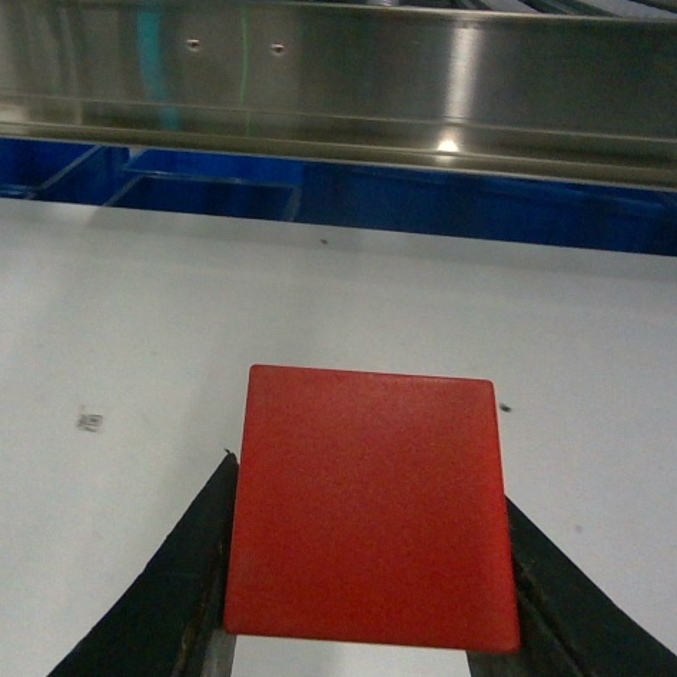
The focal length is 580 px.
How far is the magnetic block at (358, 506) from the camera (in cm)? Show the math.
Real span ≈ 3.5 cm
Edges: (236, 498), (506, 517)
Span in the image = √((506 − 236)² + (517 − 498)²) = 271 px
Depth = focal length × real span / span in the image = 580 × 3.5 / 271 = 7.5 cm
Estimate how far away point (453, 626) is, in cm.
6.9
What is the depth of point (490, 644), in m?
0.069
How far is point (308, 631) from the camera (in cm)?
6.8
